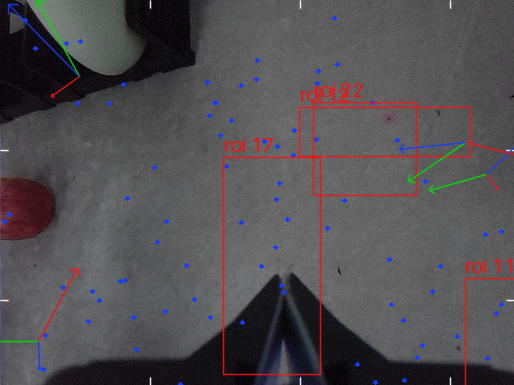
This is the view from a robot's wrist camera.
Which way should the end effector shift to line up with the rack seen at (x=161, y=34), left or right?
Left.
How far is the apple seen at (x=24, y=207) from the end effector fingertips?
42.3 cm.
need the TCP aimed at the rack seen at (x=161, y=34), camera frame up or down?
Up.
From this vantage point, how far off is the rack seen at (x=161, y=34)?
37.6 cm.
